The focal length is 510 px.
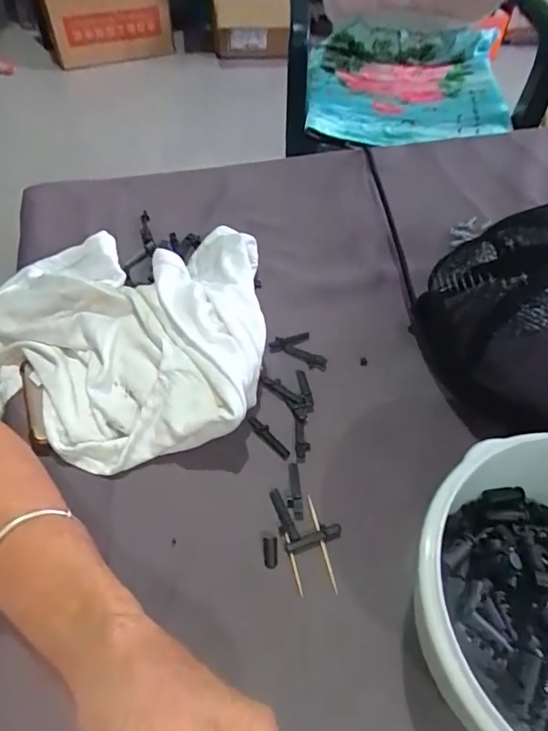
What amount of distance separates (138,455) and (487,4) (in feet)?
3.47

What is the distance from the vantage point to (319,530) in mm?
310

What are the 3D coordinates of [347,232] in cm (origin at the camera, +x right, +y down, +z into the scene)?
(6.8, -12.2, 46.5)

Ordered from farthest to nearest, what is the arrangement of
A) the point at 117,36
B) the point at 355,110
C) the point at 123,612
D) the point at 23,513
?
the point at 117,36 > the point at 355,110 > the point at 23,513 > the point at 123,612

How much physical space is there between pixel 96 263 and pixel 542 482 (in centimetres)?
38.1

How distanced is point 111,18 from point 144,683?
189.5 cm

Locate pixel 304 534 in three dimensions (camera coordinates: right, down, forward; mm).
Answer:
(19, 105, 311)

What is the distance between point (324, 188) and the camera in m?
0.50

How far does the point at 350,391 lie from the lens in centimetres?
37.1

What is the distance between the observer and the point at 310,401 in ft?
1.19

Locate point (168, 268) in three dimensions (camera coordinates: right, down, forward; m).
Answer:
(-0.076, -0.070, 0.369)

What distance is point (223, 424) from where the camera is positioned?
317 mm

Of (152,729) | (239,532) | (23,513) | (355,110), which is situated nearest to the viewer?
(152,729)

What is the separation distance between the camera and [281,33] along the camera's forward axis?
1.57 meters

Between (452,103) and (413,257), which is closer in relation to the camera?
(413,257)

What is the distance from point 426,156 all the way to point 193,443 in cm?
39.2

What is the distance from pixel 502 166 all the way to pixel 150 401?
16.69 inches

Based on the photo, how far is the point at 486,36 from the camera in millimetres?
904

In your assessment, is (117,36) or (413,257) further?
(117,36)

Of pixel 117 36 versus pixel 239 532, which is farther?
pixel 117 36

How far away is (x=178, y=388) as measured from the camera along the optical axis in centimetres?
32.9

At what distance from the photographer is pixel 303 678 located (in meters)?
0.27

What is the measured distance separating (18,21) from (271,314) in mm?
1973
